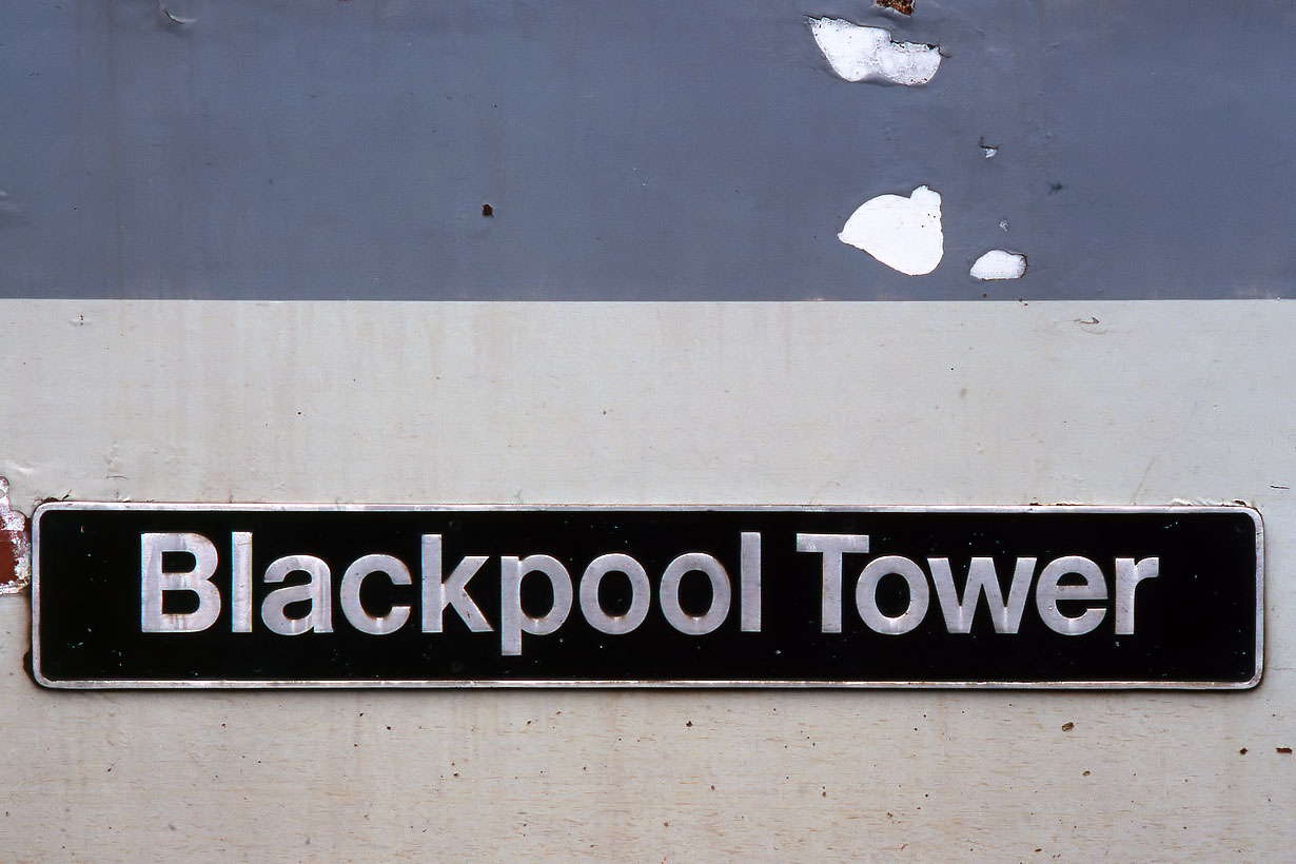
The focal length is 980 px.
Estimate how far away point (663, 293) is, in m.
1.288
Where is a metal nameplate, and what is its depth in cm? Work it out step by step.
Pixel: (649, 602)
Edge pixels: (33, 602), (1257, 592)
Apparent span = √((1257 - 33)² + (602 - 592)²) = 1224 px
Physical span ≈ 161.0 cm
Depth = focal length × physical span / apparent span = 980 × 161.0 / 1224 = 128.9 cm
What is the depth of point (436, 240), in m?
1.282
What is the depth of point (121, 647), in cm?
127.8
